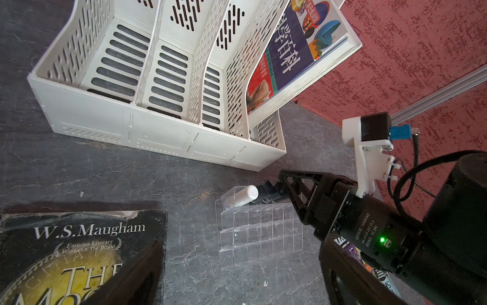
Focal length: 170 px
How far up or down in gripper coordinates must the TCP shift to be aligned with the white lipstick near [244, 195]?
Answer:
6.1 centimeters down.
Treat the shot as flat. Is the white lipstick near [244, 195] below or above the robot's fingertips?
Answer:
Above.
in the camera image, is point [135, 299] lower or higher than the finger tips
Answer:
Lower.
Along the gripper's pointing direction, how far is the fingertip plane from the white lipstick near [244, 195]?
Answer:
11.4 centimeters.
